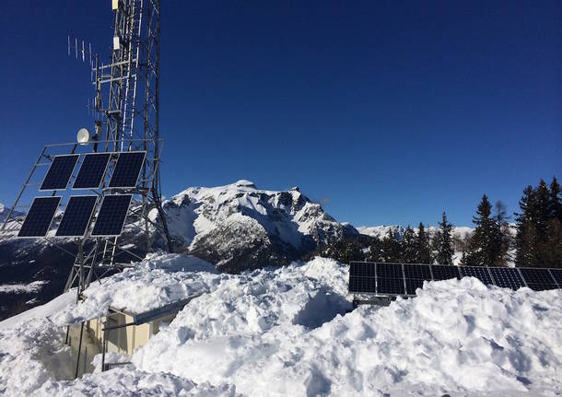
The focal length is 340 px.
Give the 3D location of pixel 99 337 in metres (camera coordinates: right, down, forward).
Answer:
(-7.78, 5.98, 14.59)

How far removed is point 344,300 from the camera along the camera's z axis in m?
15.5

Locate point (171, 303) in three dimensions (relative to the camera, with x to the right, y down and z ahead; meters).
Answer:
(-4.15, 3.99, 12.88)

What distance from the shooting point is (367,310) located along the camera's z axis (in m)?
9.68

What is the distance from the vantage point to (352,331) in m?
8.26

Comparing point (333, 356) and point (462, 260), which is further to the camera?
point (462, 260)

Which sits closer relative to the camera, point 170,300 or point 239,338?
point 239,338

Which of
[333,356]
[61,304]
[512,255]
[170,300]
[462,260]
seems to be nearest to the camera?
[333,356]

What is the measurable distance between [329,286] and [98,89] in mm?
20677

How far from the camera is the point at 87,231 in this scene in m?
17.6

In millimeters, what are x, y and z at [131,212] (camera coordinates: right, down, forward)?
(-8841, 816, 20031)

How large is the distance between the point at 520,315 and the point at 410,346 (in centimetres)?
279

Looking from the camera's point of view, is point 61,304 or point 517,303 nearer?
point 517,303

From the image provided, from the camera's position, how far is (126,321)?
45.2 ft

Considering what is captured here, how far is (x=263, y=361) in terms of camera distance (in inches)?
321

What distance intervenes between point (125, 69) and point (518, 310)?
86.9 feet

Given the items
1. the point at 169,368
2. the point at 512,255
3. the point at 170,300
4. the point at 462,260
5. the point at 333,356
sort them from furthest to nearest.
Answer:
the point at 512,255 > the point at 462,260 > the point at 170,300 > the point at 169,368 > the point at 333,356

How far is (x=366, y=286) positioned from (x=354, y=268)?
1609 mm

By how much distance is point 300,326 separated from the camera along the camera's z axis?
993 cm

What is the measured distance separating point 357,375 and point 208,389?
10.3 ft

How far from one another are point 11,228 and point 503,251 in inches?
2129

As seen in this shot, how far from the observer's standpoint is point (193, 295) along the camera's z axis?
1356 centimetres

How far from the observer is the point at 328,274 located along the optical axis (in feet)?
61.8
